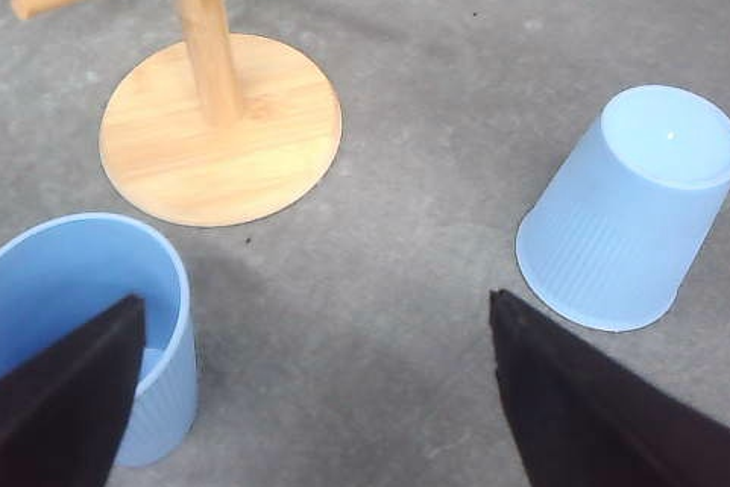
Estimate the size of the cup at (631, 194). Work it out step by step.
True span ≈ 12.6 cm
Opposite edges: (569, 317), (684, 91)
Apparent span = √((684 − 569)² + (317 − 91)²) = 254 px
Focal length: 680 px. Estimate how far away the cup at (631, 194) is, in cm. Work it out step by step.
Distance = focal length × true span ÷ apparent span = 680 × 12.6 ÷ 254 = 33.7 cm
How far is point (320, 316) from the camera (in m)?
0.360
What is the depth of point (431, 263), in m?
0.378
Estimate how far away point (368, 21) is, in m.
0.497
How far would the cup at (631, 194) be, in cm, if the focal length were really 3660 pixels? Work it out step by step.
Distance = focal length × true span ÷ apparent span = 3660 × 12.6 ÷ 254 = 181.6 cm
